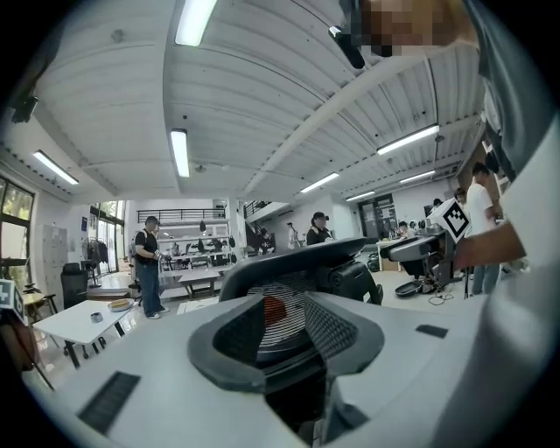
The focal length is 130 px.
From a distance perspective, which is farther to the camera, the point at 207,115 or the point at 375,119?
the point at 375,119

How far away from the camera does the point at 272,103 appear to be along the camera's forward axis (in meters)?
1.35

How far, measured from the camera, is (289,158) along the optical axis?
2688 mm

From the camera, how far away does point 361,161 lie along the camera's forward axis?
2873mm

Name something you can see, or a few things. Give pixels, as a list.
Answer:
- backrest (289,262)

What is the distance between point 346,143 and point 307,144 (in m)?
0.82

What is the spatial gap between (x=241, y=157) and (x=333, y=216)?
11.511 ft

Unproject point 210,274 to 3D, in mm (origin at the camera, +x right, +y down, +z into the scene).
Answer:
(-1390, 959, 2343)

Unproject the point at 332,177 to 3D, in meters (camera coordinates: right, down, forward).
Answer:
(1.177, -1.123, 2.818)

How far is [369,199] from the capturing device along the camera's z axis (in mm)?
4609

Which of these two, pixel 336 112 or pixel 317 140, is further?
pixel 317 140

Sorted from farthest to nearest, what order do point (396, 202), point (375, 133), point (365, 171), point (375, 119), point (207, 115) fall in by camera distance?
point (396, 202)
point (365, 171)
point (375, 133)
point (375, 119)
point (207, 115)

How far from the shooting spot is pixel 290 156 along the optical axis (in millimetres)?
2609

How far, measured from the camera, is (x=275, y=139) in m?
2.08

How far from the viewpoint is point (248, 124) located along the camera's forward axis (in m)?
1.67

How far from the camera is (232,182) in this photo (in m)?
3.48

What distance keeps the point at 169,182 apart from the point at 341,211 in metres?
5.49

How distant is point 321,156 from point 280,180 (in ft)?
4.62
